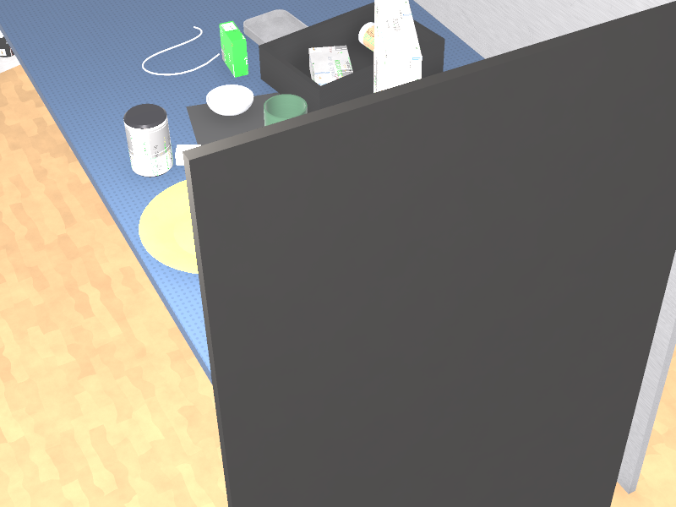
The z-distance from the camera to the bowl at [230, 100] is 6.9 ft.
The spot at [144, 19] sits 7.7 ft from the camera.
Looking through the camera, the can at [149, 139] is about 6.1 ft away.
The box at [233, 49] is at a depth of 7.0 ft.
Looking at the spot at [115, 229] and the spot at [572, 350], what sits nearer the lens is the spot at [572, 350].
